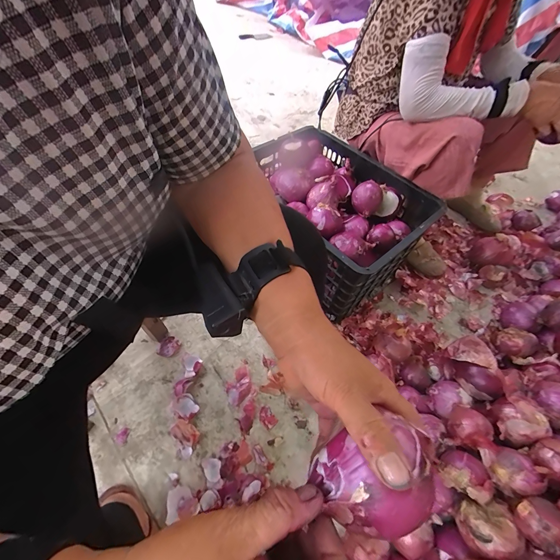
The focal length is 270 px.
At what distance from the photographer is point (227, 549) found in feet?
0.461

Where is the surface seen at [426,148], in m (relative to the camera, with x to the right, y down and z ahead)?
(0.337, -0.302, 0.630)

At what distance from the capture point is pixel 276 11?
80.92 inches

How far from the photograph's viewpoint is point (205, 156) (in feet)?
0.891

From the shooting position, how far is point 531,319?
2.430 feet

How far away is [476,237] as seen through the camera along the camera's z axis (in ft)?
3.251

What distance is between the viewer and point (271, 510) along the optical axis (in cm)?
15.7

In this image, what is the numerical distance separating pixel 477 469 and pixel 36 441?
0.668 metres

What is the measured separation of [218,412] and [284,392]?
0.164 m

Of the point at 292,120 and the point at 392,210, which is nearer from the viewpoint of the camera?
the point at 392,210

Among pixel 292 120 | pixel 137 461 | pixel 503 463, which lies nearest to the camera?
pixel 503 463

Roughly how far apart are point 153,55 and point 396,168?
69.5 cm

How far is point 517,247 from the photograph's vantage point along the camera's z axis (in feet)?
2.935

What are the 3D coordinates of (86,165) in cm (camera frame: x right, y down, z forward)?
(-13.4, -7.9, 19.0)

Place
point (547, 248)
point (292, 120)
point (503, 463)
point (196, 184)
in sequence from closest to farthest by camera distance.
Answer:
point (196, 184) < point (503, 463) < point (547, 248) < point (292, 120)

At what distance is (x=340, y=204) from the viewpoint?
0.715 metres

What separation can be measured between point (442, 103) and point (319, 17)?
186.0 cm

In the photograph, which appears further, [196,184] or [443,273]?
[443,273]

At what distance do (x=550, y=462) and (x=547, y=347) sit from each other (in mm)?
345

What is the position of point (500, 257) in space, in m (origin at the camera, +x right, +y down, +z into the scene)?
(0.710, -0.073, 0.884)

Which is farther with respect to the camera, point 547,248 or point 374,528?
point 547,248

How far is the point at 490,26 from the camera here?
0.607 m

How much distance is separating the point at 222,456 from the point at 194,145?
0.610 meters
